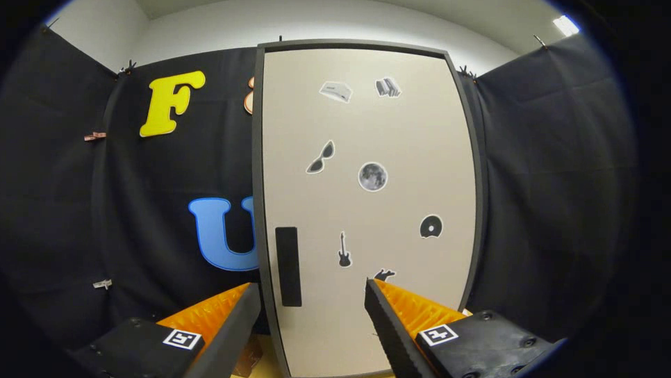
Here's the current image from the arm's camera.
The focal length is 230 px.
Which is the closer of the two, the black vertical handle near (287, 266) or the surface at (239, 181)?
black vertical handle near (287, 266)
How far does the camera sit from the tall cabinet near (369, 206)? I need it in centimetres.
33.6
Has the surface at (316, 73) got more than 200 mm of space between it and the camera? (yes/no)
yes
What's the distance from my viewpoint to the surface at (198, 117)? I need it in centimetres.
69.7
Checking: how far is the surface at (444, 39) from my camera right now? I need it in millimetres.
1030
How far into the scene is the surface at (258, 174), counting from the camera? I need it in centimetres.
33.2
